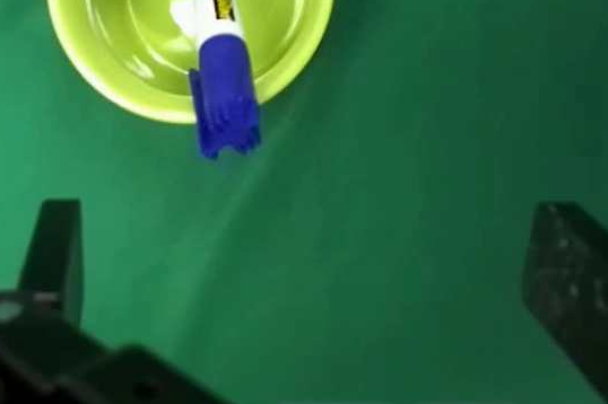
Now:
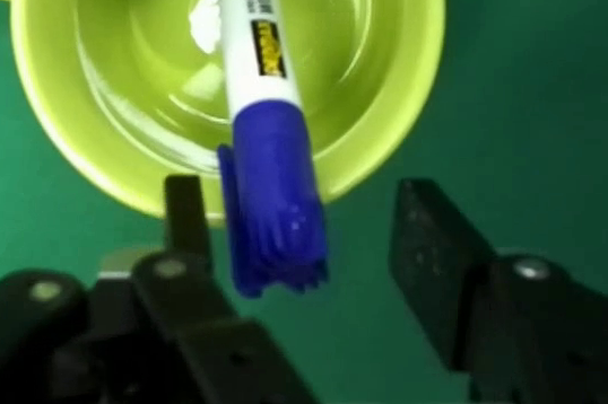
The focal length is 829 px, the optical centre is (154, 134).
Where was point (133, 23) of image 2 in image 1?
[128, 1]
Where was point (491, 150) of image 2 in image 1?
[397, 95]
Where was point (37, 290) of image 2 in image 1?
on the gripper
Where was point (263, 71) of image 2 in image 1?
[219, 17]
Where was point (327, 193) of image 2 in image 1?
[263, 97]
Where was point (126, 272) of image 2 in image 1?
on the gripper
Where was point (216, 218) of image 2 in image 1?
[189, 117]
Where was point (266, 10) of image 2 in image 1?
out of view
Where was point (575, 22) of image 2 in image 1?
out of view
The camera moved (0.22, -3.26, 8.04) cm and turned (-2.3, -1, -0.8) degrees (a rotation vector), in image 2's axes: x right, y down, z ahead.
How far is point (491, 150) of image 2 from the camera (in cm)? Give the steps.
Same point in image 1: (397, 95)
Lens distortion: small
With the camera's turn undone = (397, 95) rotated by (2.3, 1, 0.8) degrees = (414, 65)
Shift in y = 65 - 150 = -85 px
Pixels from centre = 65 - 134 = -69 px
Depth = (focal length · move down - pixels from centre · move ahead) / shift = (829 · (-3.26) - (-69) · 8.04) / (-85) = (-2702.54 - (-554.76)) / (-85) = -2147.78 / (-85) = 25.3 cm
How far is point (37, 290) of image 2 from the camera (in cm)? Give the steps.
Same point in image 1: it moves with the camera, so can't triangulate
Depth by eye ≈ 11.8 cm
